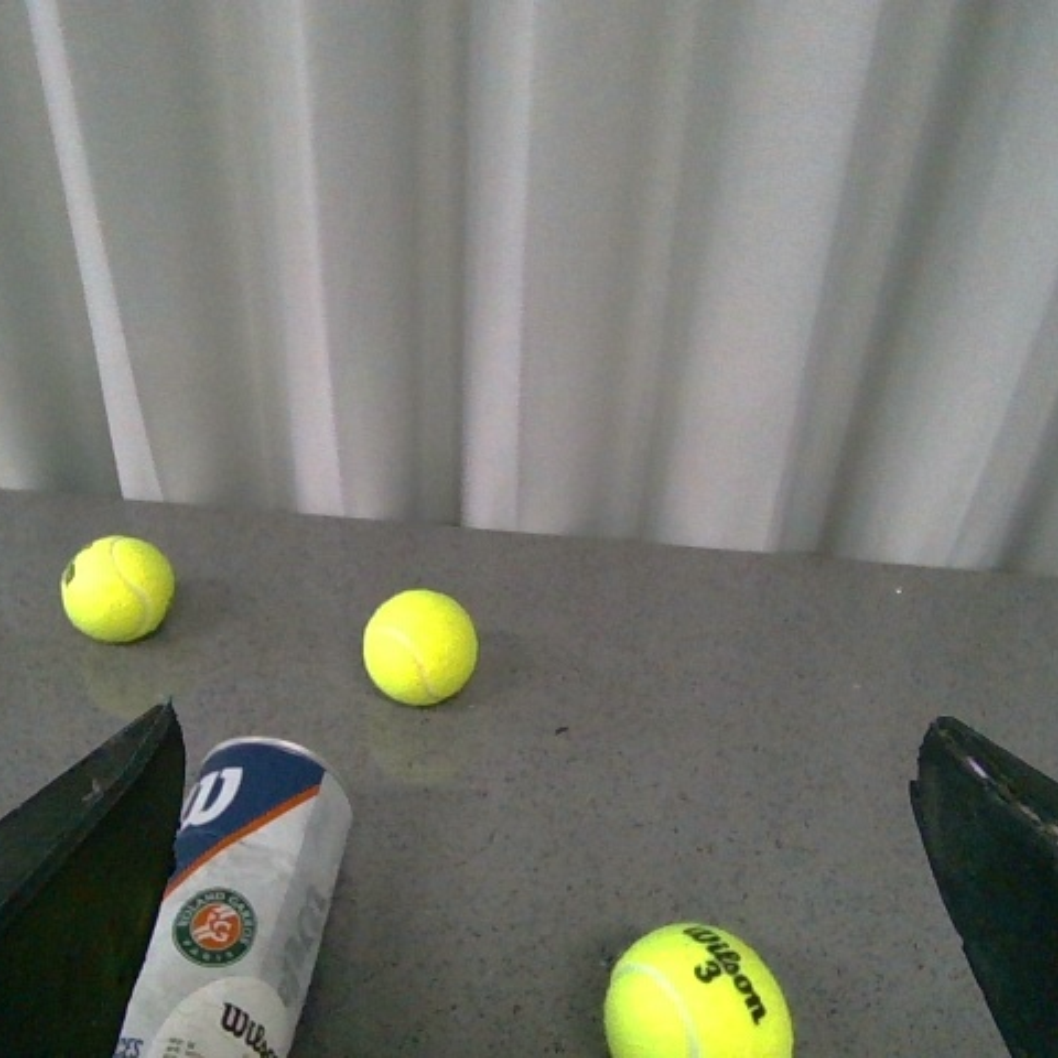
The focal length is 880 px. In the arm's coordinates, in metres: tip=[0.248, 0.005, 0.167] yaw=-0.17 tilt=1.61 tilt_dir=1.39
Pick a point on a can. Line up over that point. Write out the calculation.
Can: pixel (250, 904)
Where the gripper would land: below the image
Gap right in the image ≈ -0.091 m
Gap up in the image ≈ 0.148 m
Image right, in the arm's axes = (cos(yaw), sin(yaw)) = (cos(-0.17), sin(-0.17)) = (0.986, -0.169)
Image up, in the arm's axes = (-sin(yaw), cos(yaw)) = (0.169, 0.986)
Move = gap right × image right + gap up × image up = -0.091 × (0.986, -0.169) + 0.148 × (0.169, 0.986) = (-0.065, 0.161) m
Target = tip + move = (0.248, 0.005) + (-0.065, 0.161) = (0.183, 0.166) m
Length of the move = √((-0.065)² + 0.161²) = 0.174 m
Lined up to begin with (within 0.02 m)? 0.174 ≥ 0.02, so no
